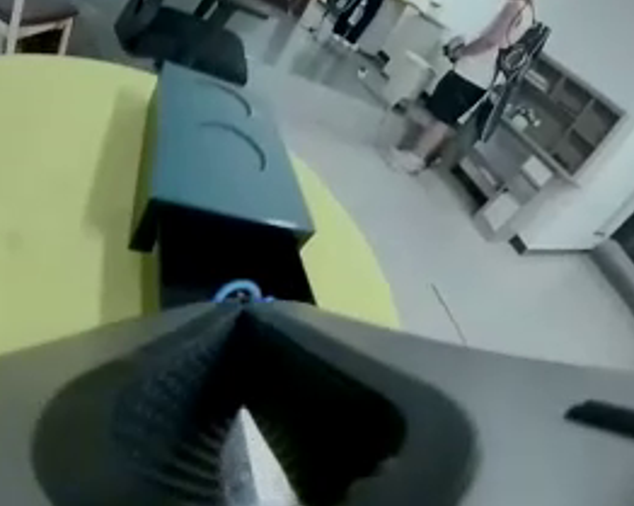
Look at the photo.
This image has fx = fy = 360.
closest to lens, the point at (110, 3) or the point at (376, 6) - the point at (110, 3)
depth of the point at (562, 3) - 2188 mm
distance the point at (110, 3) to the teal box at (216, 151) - 1686 mm
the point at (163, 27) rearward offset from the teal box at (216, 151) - 761 mm
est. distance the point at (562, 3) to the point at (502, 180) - 1444 mm
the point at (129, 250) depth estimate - 282 mm
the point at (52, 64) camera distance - 337 mm
